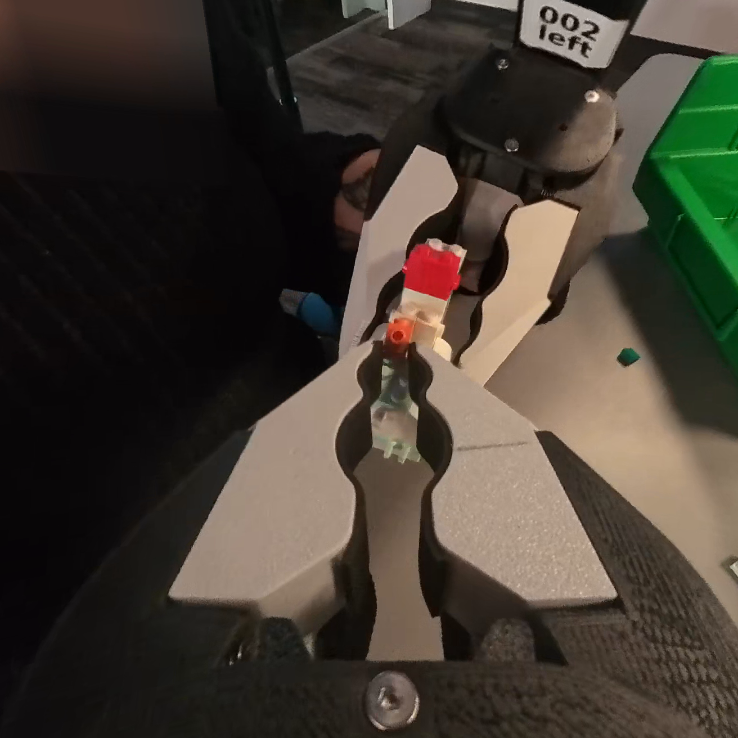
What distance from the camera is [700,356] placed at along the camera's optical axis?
0.835 feet

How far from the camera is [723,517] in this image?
200 mm

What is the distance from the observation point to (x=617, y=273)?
30.0 cm

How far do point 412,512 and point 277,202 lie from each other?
24.0 centimetres

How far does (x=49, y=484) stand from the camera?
8.50 inches

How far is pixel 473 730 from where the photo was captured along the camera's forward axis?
0.150ft

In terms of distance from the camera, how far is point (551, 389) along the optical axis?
25.1cm

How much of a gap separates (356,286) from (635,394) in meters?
0.173

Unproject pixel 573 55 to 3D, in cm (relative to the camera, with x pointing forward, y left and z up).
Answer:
(18.5, -8.4, 12.8)

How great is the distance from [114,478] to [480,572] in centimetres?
22.4

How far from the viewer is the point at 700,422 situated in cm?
23.0

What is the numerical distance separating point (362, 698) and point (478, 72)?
22.2 cm

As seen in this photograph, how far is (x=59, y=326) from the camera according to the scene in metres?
0.202

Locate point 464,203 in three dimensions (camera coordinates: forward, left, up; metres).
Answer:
(0.208, -0.045, 0.075)

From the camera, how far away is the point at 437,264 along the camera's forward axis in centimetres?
14.9

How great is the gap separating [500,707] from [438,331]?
0.119m

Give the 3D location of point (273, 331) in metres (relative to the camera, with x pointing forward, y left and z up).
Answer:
(0.310, 0.062, 0.025)
